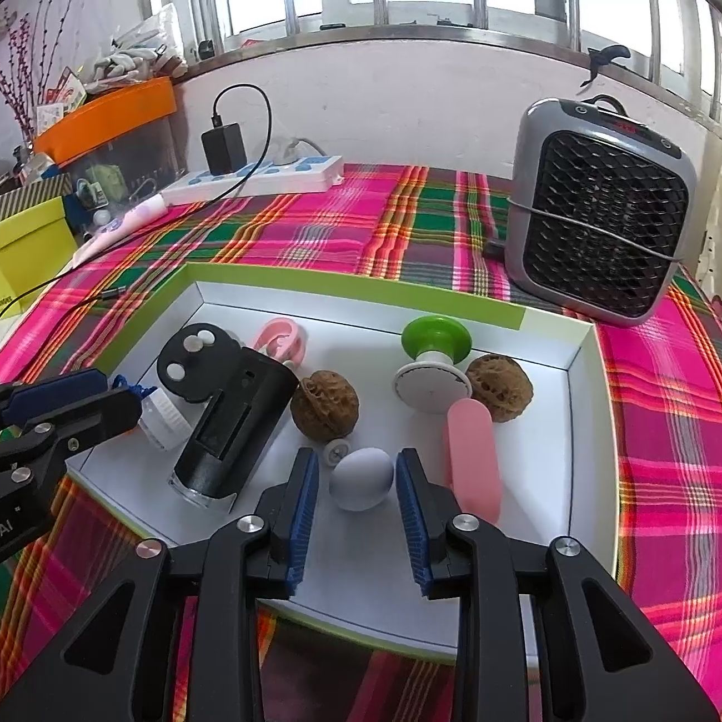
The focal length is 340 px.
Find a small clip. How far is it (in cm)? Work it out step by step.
Pixel: (281, 339)
Opposite edges: (261, 328), (305, 351)
Span in pixels = √((305 - 261)² + (351 - 328)²) = 50 px
True span ≈ 2.6 cm
Distance = focal length · true span / span in pixels = 340 · 2.6 / 50 = 17.7 cm
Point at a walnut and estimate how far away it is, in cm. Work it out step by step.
Pixel: (326, 406)
Opposite edges: (309, 376), (340, 438)
Span in pixels = √((340 - 309)² + (438 - 376)²) = 69 px
True span ≈ 2.8 cm
Distance = focal length · true span / span in pixels = 340 · 2.8 / 69 = 13.8 cm
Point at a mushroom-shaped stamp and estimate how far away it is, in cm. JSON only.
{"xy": [434, 356], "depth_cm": 13.7}
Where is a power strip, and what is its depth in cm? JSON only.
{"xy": [256, 175], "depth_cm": 34.5}
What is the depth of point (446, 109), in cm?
36.5
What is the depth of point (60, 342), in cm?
22.2
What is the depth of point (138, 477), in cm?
13.9
